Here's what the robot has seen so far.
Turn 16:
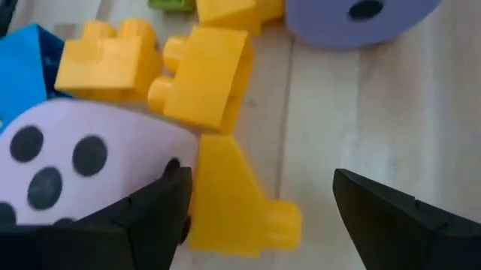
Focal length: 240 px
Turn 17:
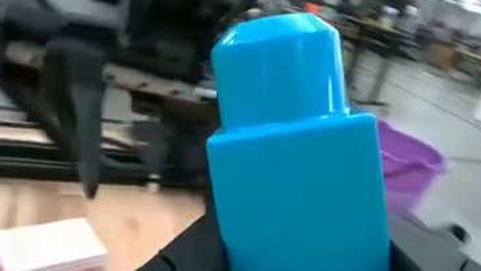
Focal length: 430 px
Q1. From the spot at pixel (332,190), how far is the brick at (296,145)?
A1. 11 millimetres.

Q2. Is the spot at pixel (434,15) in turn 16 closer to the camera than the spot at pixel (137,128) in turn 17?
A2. Yep.

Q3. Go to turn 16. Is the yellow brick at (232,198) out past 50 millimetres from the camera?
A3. Yep.

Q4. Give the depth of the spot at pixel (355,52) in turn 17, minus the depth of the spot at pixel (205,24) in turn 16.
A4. 5112 millimetres.

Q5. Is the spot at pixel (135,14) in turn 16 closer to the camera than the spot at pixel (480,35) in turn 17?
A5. Yep.

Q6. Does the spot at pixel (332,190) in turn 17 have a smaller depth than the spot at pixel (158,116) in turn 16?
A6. Yep.

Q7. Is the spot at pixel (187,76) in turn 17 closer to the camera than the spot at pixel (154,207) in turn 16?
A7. Nope.

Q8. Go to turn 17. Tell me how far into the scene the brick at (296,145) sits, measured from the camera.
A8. 82 millimetres.

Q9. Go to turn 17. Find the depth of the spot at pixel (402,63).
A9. 5312 millimetres.

